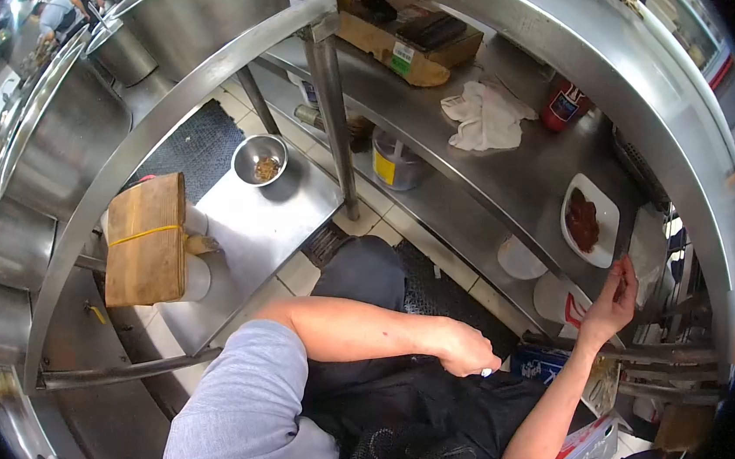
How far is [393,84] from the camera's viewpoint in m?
0.483

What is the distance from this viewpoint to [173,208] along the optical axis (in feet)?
1.558

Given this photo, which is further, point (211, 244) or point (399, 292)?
point (211, 244)

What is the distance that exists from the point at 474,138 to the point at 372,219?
1.881ft

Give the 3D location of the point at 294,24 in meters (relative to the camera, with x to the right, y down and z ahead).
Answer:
(-0.064, -0.187, 0.185)

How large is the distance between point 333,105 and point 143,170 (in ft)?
4.232

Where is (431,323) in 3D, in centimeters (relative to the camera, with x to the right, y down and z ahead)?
(8.2, 12.1, 32.4)

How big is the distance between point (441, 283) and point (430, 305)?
8.4cm

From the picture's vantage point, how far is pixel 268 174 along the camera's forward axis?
0.746 m

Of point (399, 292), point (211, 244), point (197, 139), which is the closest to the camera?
point (399, 292)

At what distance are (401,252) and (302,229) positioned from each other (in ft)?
1.159

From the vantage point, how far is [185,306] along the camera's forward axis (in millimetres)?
653

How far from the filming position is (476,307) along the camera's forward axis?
84.9cm

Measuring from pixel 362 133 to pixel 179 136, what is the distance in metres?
1.010

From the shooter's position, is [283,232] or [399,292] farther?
[283,232]

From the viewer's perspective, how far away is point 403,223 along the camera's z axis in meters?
0.938

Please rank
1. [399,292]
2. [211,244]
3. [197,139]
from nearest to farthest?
[399,292] → [211,244] → [197,139]

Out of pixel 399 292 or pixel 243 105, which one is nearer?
pixel 399 292

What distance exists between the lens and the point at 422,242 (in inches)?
36.27

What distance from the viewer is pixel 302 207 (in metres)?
0.750

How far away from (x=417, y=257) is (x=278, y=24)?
0.810 m

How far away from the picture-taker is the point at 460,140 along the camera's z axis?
1.384 ft

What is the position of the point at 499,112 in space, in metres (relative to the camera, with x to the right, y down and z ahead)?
(0.246, -0.213, 0.420)
